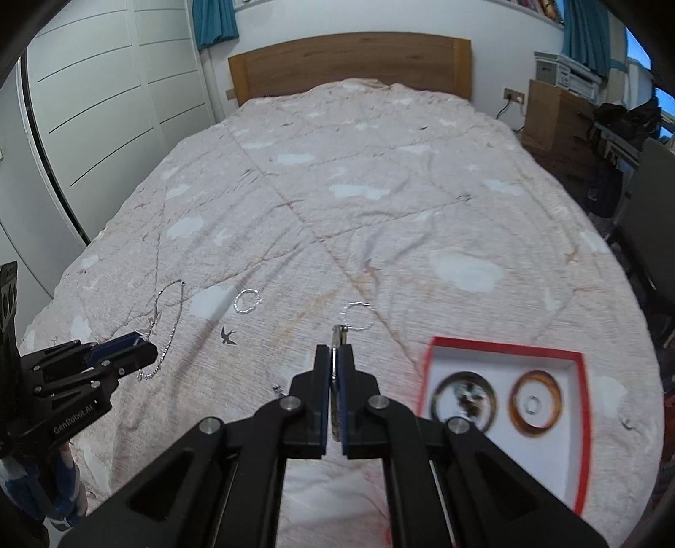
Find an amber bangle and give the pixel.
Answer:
(536, 401)

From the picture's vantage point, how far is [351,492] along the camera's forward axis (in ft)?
0.587

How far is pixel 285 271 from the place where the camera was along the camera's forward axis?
36.1 cm

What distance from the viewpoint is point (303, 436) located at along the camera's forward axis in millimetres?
68

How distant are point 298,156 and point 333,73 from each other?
1095 mm

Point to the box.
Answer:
(580, 422)

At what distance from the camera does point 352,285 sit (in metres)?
0.334

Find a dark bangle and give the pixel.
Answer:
(464,398)

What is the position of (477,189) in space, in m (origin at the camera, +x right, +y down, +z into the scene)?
(0.323, -0.214, 0.490)

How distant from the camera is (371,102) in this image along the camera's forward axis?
3.144ft

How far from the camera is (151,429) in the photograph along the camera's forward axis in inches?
8.80

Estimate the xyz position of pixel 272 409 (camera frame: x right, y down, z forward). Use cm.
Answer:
(-2.0, 4.0, 7.4)

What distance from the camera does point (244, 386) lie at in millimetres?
258

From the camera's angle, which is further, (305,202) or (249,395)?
(305,202)

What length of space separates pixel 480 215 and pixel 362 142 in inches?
17.93

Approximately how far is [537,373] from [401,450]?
270mm

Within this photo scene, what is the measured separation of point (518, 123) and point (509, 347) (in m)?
1.871

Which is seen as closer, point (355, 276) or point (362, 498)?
point (362, 498)

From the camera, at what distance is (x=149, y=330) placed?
313mm

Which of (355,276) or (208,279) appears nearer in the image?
(355,276)
